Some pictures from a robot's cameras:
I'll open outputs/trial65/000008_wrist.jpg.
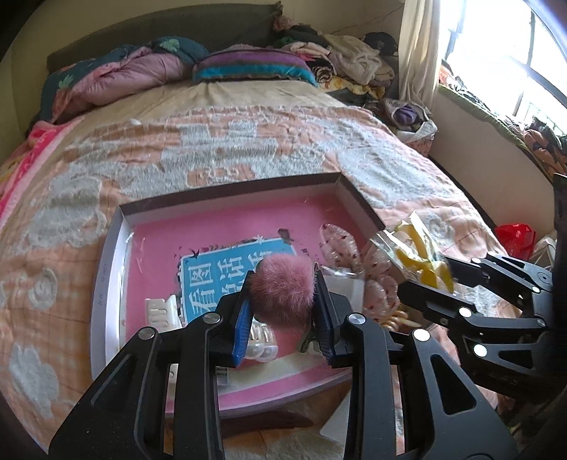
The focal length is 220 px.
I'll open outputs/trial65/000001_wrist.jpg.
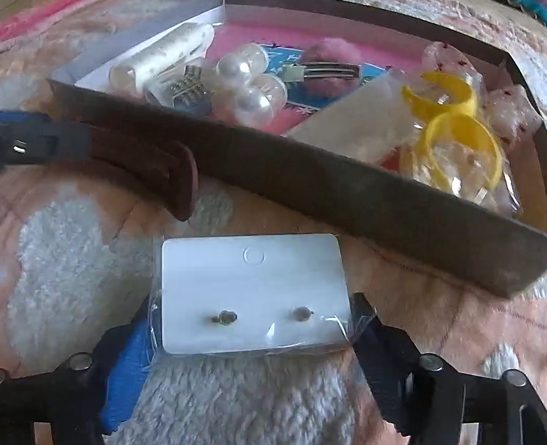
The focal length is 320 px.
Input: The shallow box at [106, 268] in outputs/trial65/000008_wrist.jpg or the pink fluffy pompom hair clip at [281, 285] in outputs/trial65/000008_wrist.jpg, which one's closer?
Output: the pink fluffy pompom hair clip
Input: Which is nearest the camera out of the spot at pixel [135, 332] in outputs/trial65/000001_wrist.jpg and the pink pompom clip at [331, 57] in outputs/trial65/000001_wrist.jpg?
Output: the spot at pixel [135, 332] in outputs/trial65/000001_wrist.jpg
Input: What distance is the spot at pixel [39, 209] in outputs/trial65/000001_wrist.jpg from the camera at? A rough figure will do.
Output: around 14 centimeters
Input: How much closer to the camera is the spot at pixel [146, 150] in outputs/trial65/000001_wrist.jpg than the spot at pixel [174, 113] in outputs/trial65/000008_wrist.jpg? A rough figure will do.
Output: 37 centimeters
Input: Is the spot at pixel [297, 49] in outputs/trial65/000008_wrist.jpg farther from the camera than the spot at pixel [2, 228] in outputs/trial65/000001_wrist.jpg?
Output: yes
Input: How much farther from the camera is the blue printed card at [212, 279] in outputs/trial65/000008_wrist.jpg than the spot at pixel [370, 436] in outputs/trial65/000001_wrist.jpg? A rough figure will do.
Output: 12 centimeters
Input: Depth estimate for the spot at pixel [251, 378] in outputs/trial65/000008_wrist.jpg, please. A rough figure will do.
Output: around 14 centimeters
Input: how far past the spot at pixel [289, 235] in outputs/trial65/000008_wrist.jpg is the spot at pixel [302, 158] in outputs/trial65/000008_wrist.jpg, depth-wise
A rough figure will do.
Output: around 13 centimeters
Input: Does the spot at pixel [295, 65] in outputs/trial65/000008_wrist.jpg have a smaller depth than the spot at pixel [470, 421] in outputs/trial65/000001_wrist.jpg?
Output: no
